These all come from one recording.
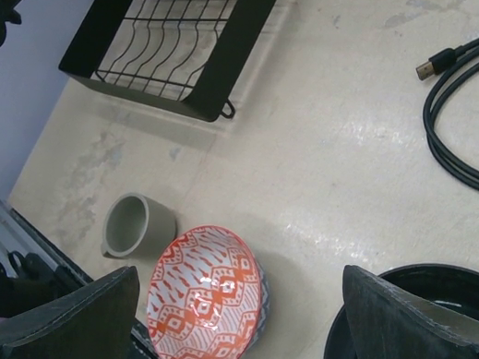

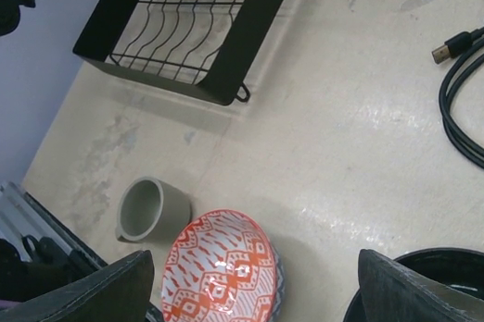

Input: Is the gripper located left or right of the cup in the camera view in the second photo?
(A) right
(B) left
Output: A
